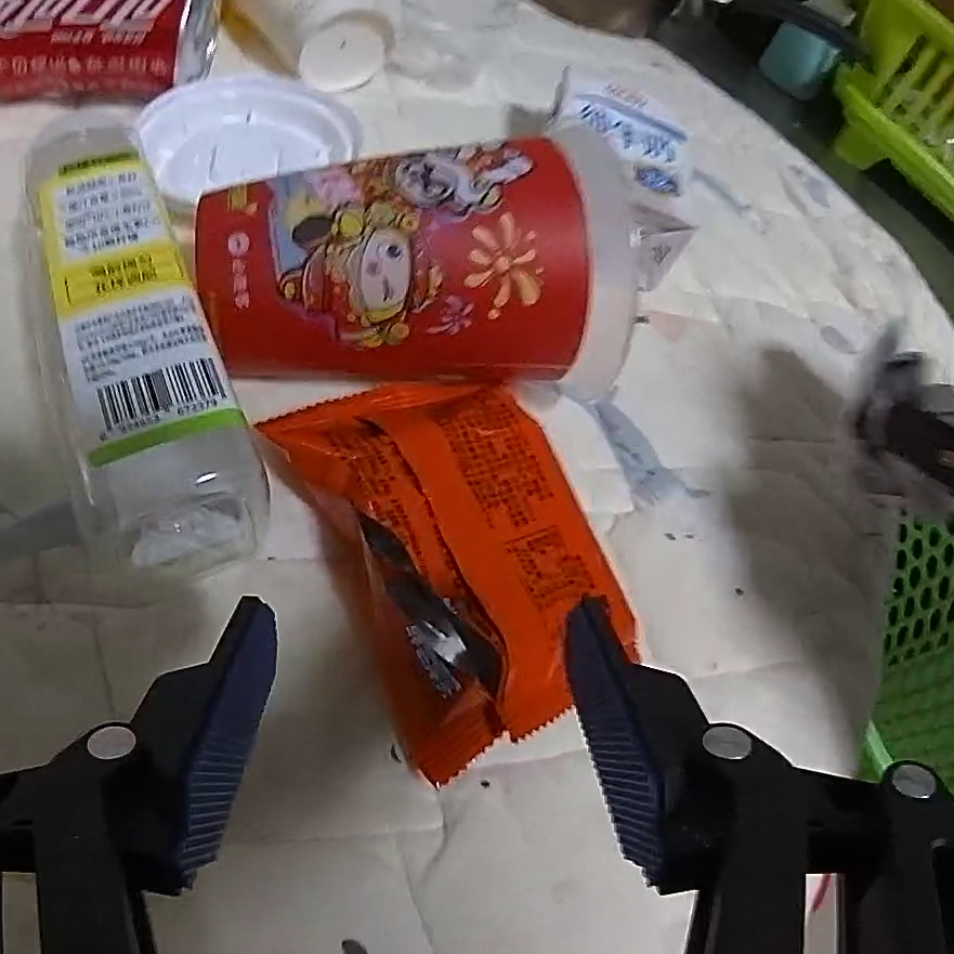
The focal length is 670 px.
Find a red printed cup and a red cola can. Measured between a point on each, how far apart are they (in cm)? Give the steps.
Red printed cup: at (404, 263), depth ≈ 16.3 cm
Red cola can: at (90, 31), depth ≈ 21.0 cm
Offset across the image ≈ 18.0 cm
Depth offset = 21.0 - 16.3 = 4.7 cm
Straight-line distance = √(offset across the image² + depth offset²) = √(18.0² + 4.7²) = 18.6 cm
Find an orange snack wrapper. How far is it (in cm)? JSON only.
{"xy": [471, 524], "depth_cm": 16.5}
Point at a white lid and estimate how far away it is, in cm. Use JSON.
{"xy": [243, 134], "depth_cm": 26.1}
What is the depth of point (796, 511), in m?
0.230
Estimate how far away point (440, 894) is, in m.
0.138
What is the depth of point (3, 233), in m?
0.208
